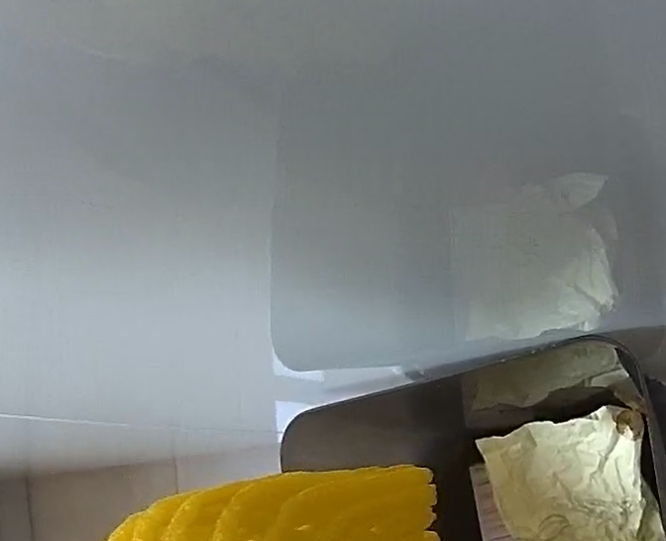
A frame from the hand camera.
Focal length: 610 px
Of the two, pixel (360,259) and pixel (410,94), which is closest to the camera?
Pixel (410,94).
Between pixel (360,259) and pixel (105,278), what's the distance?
Approximately 0.063 m.
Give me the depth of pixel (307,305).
Approximately 0.180 m.
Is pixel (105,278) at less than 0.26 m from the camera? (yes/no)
Yes.
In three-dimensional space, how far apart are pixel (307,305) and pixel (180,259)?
Approximately 0.052 m.
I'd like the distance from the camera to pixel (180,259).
Approximately 0.138 m.
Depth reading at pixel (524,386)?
Approximately 0.318 m.
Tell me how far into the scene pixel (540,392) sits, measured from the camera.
Approximately 0.327 m.
